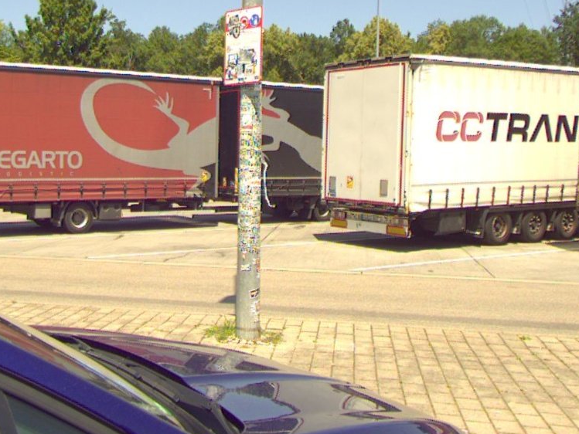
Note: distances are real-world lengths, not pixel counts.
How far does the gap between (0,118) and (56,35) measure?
27.4 m

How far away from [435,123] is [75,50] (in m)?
30.3

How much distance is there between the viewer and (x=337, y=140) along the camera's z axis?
17.9 m

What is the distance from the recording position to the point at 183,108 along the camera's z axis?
20335 mm

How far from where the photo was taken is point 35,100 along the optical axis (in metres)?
17.5

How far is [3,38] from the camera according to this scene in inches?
1675

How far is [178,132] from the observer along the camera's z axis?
66.7 feet

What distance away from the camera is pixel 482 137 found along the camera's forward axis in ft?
59.5

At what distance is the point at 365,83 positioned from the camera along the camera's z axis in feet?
56.2

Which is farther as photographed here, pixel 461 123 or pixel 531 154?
pixel 531 154

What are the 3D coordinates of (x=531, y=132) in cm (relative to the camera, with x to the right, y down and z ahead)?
(557, -194, 1928)

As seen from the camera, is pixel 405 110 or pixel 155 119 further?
pixel 155 119

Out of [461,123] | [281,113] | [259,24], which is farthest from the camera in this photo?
[281,113]

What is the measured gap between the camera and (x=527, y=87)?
1902 cm

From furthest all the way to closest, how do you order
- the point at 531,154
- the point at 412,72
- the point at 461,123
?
the point at 531,154 → the point at 461,123 → the point at 412,72

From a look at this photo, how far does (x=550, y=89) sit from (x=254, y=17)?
1463 cm

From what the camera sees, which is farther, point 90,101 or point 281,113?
point 281,113

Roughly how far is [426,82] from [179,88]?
671 centimetres

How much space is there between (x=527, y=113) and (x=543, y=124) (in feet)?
2.16

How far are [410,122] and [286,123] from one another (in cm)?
679

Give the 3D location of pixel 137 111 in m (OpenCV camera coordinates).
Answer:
(-3.95, -2.65, 19.41)

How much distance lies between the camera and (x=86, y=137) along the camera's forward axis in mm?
18465

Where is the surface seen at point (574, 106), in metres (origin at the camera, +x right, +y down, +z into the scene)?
(5.87, -2.25, 17.39)
